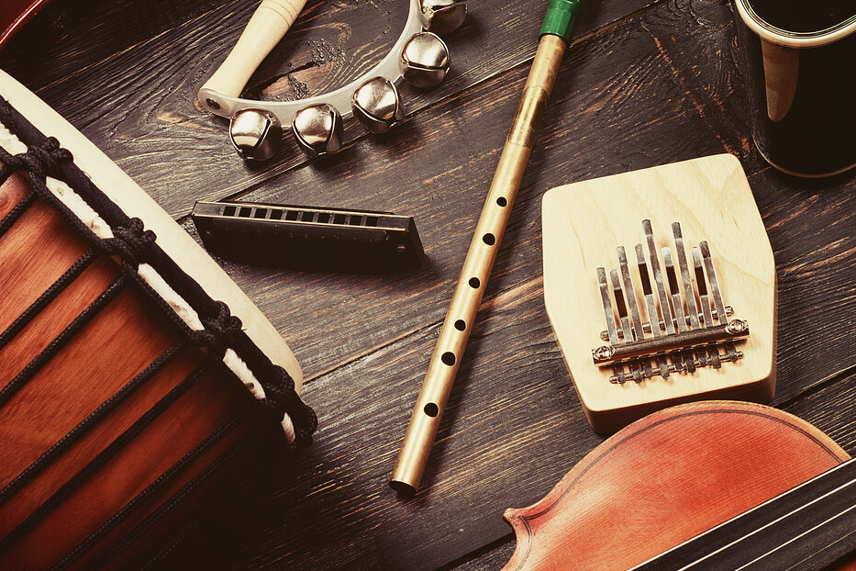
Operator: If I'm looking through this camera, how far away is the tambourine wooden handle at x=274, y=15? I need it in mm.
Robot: Maybe 587 mm.
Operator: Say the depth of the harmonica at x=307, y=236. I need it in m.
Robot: That's 0.530 m.
